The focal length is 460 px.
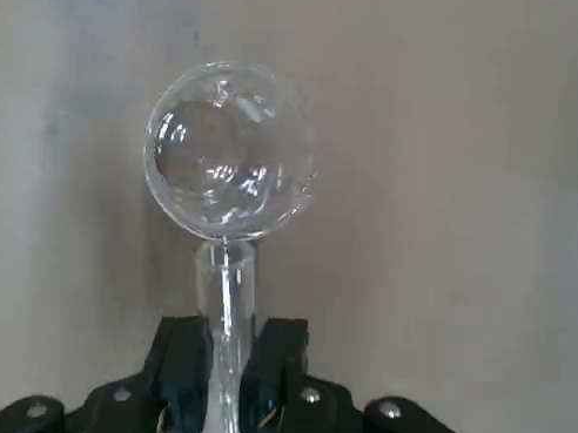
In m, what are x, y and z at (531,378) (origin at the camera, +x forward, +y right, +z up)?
(0.411, 0.210, -0.140)

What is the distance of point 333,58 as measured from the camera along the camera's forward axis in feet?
0.994

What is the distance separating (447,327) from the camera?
1.217ft

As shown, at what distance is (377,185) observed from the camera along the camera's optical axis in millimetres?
330

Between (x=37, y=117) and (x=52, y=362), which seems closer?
(x=37, y=117)

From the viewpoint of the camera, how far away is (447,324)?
370 mm

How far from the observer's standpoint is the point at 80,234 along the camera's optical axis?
0.267 meters

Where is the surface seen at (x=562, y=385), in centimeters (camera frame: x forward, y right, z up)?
(42.5, 24.3, -15.1)

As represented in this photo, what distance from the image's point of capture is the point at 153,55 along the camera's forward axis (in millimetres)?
265

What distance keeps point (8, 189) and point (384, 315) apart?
268 millimetres

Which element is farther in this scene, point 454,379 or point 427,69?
point 454,379

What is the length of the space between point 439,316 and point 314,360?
0.355ft

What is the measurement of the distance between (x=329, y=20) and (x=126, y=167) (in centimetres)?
16.3

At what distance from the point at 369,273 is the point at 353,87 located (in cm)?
13.4

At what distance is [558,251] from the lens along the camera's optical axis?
1.307ft

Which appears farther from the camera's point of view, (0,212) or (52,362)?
(52,362)

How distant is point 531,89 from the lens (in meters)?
0.362

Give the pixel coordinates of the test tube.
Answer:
(226, 293)
